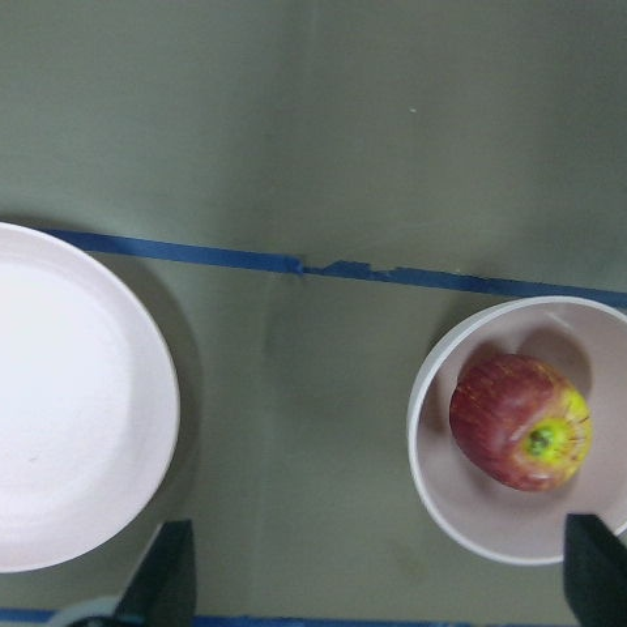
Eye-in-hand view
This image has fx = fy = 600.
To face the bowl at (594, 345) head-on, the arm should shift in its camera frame up.
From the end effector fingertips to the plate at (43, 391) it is 10.3 inches.
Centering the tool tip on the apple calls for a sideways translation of 3.6 inches to the right.
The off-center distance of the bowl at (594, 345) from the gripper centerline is 5.7 inches to the right.
